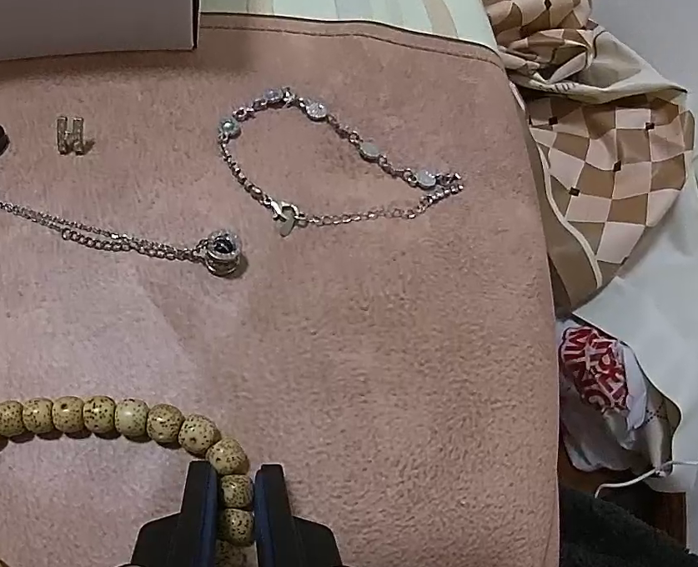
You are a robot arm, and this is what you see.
(1) Compare the depth of pixel 640,398 and pixel 238,388; which is closer to the camera?
A) pixel 238,388 B) pixel 640,398
Solution: A)
(2) Depth reading at pixel 55,123?
A) 0.154m B) 0.301m
Solution: A)
(3) How far from the camera would you say pixel 497,221 is?
A) 0.019m B) 0.084m C) 0.179m D) 0.040m
Solution: C)
(4) What's the length of the vector from pixel 600,403 to pixel 640,398?
A) 0.014m B) 0.048m C) 0.026m
Solution: B)
(5) Checking: how far is pixel 488,218 from my camera right now?
A) 0.326m B) 0.179m
Solution: B)
(6) Is pixel 600,403 farther from the camera than pixel 347,358?
A) Yes B) No
Solution: A)
(7) Please estimate how far pixel 55,123 lies from pixel 347,358.
A) 0.128m B) 0.246m
Solution: A)
